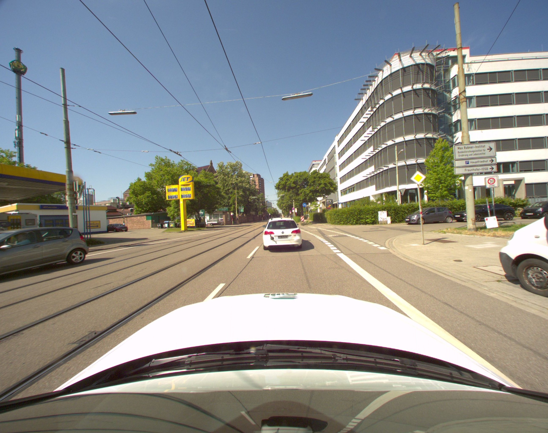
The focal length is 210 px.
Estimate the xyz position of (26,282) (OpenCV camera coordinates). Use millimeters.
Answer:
(-7293, 1936, 5962)

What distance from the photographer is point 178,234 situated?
25099 mm

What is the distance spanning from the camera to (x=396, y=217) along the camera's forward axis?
21.6m

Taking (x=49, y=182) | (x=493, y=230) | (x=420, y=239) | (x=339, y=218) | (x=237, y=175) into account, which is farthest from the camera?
(x=237, y=175)

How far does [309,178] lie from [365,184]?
10721mm

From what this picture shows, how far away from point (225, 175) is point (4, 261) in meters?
68.9

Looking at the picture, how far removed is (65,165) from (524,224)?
65.3ft

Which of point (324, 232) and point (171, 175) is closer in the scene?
point (324, 232)

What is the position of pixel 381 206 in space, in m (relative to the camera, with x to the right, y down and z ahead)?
(11.09, -0.90, 22.05)

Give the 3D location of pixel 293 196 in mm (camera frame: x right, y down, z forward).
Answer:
(2478, -2950, 32648)

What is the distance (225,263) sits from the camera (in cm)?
706

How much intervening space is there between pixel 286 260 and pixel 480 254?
5062 mm

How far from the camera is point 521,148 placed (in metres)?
28.4

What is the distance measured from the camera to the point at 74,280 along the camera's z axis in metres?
5.91

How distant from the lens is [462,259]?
594 cm

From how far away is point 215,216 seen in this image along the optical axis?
51.5 metres

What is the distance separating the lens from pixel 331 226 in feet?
77.6

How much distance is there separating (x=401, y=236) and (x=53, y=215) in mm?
41861

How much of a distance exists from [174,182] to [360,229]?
5111cm

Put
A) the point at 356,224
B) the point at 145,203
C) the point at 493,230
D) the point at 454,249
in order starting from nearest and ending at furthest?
the point at 493,230 < the point at 454,249 < the point at 356,224 < the point at 145,203

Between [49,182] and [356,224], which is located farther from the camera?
[356,224]

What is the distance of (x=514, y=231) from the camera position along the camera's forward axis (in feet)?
12.7
